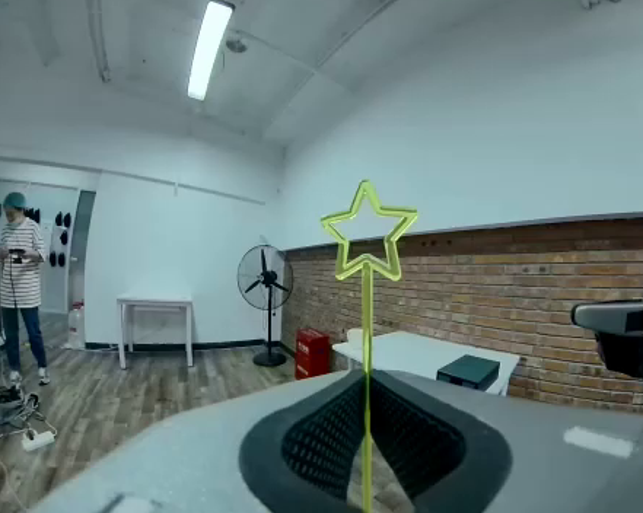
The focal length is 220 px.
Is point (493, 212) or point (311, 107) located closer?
point (493, 212)

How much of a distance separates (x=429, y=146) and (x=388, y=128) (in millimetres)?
482

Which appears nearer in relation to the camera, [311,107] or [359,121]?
[359,121]

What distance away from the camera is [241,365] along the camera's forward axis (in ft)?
8.050

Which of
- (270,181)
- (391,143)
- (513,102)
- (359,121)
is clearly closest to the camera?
(513,102)

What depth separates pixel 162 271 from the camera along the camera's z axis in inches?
100.75

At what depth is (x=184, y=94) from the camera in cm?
235.8

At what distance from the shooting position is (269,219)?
10.915ft

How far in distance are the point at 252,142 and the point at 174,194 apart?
1368 millimetres

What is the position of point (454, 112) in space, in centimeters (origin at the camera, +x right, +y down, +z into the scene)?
(79.8, -93.1, 109.4)

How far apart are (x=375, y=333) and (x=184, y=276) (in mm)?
2468

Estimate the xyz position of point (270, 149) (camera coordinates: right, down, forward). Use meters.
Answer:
(-0.836, -1.682, 3.329)

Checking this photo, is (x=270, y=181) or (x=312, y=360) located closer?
(x=312, y=360)

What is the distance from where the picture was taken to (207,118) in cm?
280.7

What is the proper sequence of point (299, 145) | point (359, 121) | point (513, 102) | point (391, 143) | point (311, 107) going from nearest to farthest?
1. point (513, 102)
2. point (391, 143)
3. point (359, 121)
4. point (311, 107)
5. point (299, 145)

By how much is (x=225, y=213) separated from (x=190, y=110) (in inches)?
62.83

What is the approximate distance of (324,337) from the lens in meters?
2.006

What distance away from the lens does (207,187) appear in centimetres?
286.4

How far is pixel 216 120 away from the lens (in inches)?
112.96

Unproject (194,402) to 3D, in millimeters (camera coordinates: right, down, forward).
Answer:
(-1107, 1195, 1556)

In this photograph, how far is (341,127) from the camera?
2.163 m

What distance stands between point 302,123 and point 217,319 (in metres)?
2.905

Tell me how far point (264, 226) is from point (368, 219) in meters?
2.037
